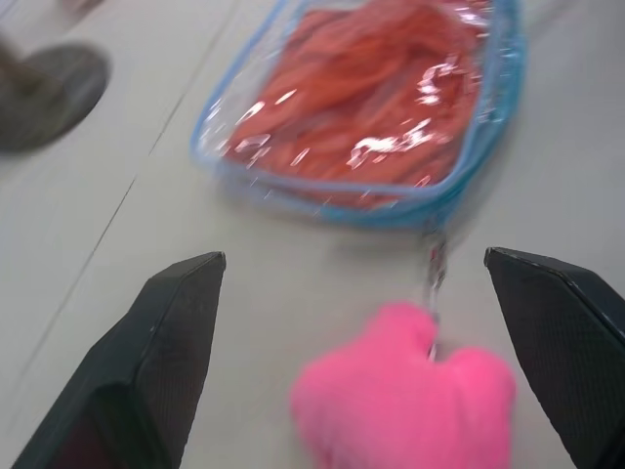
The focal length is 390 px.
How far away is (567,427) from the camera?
70 millimetres

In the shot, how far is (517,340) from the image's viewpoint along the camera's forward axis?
0.292 feet

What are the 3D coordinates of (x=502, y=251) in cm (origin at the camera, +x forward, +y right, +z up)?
(9.4, 4.7, -0.4)

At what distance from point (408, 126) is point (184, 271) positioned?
0.212 m

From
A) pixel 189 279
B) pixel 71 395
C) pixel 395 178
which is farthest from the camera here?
pixel 395 178

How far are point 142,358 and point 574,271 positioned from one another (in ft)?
0.257

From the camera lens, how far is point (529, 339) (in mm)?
83

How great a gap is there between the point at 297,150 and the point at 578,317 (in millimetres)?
230

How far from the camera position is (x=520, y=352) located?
87mm

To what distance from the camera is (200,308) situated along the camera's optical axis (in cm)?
8.2

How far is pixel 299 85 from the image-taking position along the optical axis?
0.302 meters

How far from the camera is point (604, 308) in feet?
0.210

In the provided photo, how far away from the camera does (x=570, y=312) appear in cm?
6.9

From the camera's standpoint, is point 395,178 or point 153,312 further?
point 395,178

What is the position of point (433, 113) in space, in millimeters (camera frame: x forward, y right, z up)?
(252, 79, 80)

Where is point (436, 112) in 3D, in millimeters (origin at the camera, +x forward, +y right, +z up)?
(251, 81, 81)

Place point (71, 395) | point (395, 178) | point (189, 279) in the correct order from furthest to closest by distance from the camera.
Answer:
point (395, 178) > point (189, 279) > point (71, 395)

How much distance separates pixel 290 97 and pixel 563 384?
0.274 m

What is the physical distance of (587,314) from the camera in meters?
0.065

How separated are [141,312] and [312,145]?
0.224 meters

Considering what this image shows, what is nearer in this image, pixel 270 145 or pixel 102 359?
pixel 102 359

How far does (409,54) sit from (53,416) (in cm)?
29.5

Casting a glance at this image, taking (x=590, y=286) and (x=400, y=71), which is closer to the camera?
(x=590, y=286)
